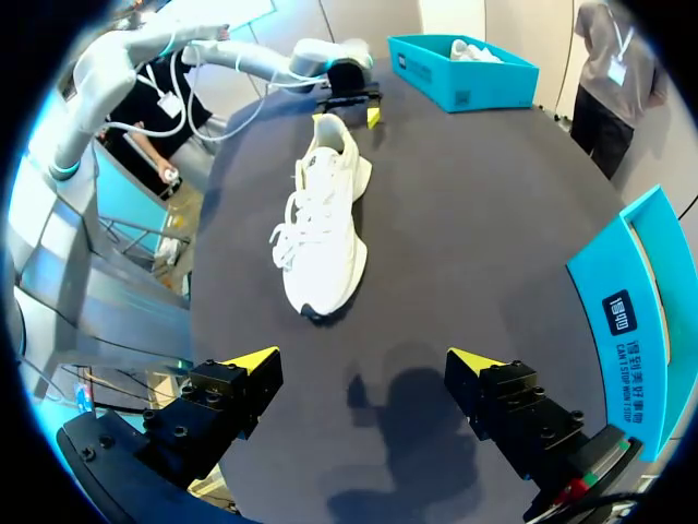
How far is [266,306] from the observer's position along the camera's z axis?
0.32 meters

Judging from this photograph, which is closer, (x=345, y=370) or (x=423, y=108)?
(x=345, y=370)

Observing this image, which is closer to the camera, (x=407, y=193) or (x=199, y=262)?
(x=407, y=193)

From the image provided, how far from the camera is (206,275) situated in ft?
1.22

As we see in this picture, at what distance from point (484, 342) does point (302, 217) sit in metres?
0.27

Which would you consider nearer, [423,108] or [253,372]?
[253,372]

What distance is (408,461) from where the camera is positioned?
0.21m

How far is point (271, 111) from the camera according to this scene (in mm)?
594

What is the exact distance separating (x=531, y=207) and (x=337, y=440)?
1.477 feet

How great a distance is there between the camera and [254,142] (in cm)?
52.3

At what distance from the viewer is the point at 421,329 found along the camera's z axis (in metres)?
0.27

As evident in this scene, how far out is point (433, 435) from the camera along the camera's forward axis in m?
0.21

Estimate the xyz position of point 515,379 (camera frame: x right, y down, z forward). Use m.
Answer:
(0.057, 0.041, 0.065)

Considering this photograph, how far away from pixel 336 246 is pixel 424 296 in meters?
0.13

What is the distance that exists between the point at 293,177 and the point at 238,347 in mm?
329

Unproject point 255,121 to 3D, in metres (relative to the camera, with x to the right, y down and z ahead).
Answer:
(-0.362, -0.491, 0.590)

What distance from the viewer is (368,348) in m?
0.27

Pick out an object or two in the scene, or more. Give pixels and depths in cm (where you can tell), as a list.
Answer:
- shoe (324, 217): 26.7 cm
- teal box (462, 68)
